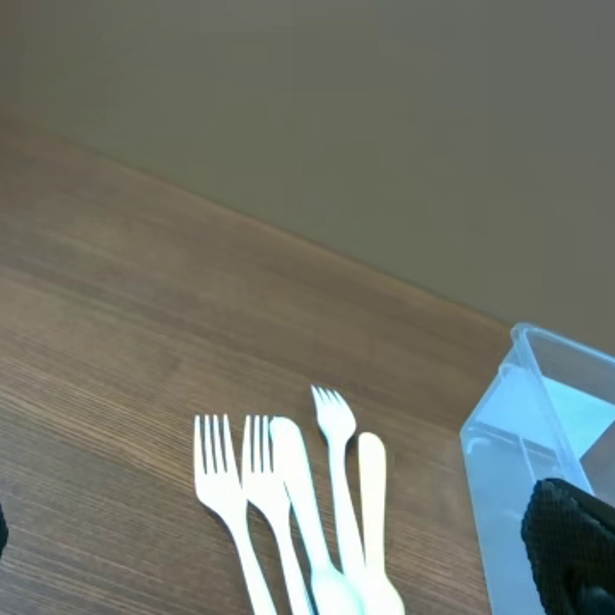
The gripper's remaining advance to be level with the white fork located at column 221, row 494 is 15.7 centimetres.
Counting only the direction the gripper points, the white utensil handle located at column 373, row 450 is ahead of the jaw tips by 21.9 centimetres.
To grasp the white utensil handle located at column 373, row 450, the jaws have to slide right.
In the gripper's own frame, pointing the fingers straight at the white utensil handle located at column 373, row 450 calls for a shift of 6.9 centimetres to the right and 17.5 centimetres down.
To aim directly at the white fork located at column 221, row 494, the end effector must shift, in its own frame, down.
